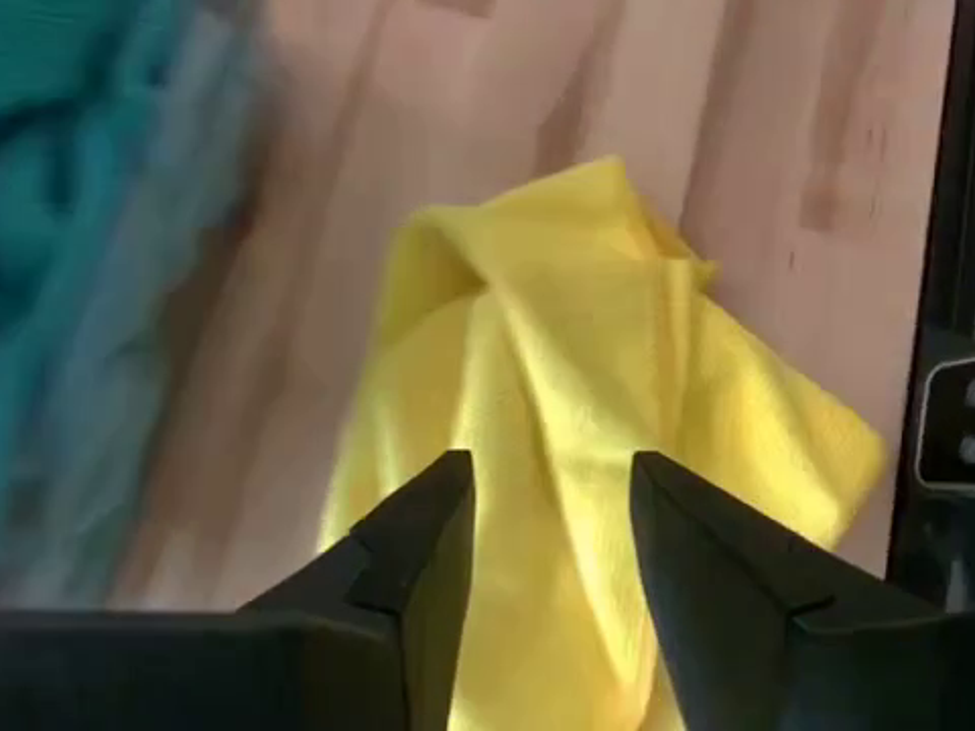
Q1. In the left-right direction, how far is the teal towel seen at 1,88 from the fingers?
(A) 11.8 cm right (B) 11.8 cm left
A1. B

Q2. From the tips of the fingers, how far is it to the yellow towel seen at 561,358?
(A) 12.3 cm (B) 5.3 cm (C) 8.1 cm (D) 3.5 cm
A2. C

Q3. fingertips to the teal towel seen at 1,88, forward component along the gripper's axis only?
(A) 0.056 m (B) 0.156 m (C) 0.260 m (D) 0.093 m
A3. A

